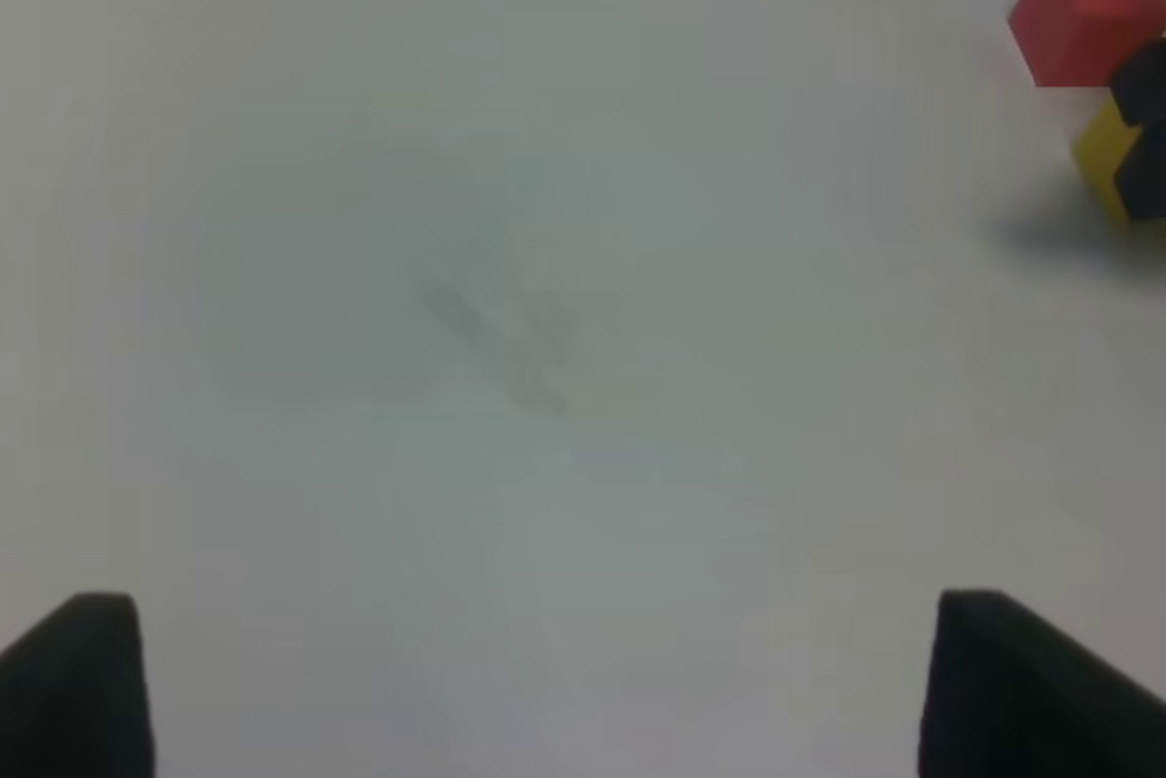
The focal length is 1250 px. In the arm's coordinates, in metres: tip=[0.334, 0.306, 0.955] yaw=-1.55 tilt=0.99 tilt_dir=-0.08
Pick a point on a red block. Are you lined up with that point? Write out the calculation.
Red block: pixel (1086, 11)
Where the gripper would land if lowered straight down: below the image
Gap right in the image ≈ 0.218 m
Gap up in the image ≈ 0.280 m
Image right, in the arm's axes = (cos(yaw), sin(yaw)) = (cos(-1.55), sin(-1.55)) = (0.021, -1.000)
Image up, in the arm's axes = (-sin(yaw), cos(yaw)) = (1.000, 0.021)
Move = gap right × image right + gap up × image up = 0.218 × (0.021, -1.000) + 0.280 × (1.000, 0.021) = (0.285, -0.212) m
Target = tip + move = (0.334, 0.306) + (0.285, -0.212) = (0.619, 0.094) m
Distance to move = √(0.285² + (-0.212)²) = 0.355 m
Lined up (within 0.02 m)? 0.355 ≥ 0.02, so no
